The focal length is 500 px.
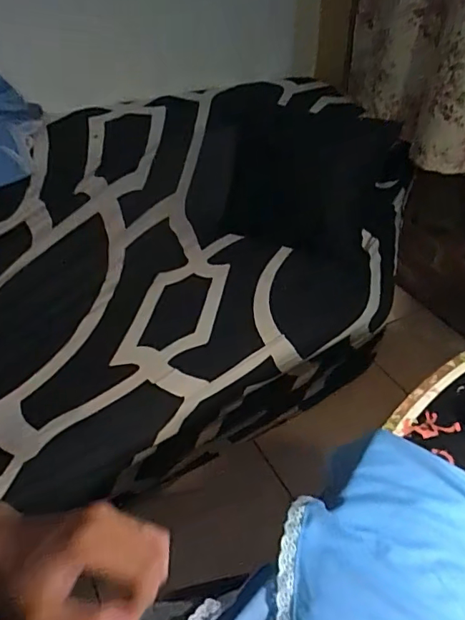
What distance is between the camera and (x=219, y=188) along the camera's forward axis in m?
1.27

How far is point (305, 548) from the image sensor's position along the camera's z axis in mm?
408

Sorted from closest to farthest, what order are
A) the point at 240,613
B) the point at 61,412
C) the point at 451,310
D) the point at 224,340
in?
1. the point at 240,613
2. the point at 61,412
3. the point at 224,340
4. the point at 451,310

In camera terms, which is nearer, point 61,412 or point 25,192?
point 61,412

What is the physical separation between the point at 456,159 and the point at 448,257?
1.485ft

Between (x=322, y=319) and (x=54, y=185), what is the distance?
662mm

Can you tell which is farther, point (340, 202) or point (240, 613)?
point (340, 202)

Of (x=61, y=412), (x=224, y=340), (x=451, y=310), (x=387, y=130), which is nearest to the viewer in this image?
(x=61, y=412)

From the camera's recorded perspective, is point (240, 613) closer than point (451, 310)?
Yes

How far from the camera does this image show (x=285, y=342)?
40.27 inches

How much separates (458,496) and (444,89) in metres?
0.81

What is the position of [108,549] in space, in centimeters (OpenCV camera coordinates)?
(-8.0, 15.4, 32.7)

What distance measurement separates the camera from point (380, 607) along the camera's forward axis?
0.37m

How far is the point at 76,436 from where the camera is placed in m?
0.88

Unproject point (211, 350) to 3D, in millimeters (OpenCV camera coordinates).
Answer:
(-41, 80, 1000)

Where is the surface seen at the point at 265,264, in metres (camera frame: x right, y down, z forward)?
(0.081, -0.111, 1.204)

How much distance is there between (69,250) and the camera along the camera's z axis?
1113 mm

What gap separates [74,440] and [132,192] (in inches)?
22.96

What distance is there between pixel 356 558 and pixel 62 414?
0.64 metres

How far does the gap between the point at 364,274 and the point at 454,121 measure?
1.232ft

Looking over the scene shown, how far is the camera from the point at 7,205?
1.09 metres

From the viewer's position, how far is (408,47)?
3.496 ft

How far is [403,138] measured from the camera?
112.5 cm
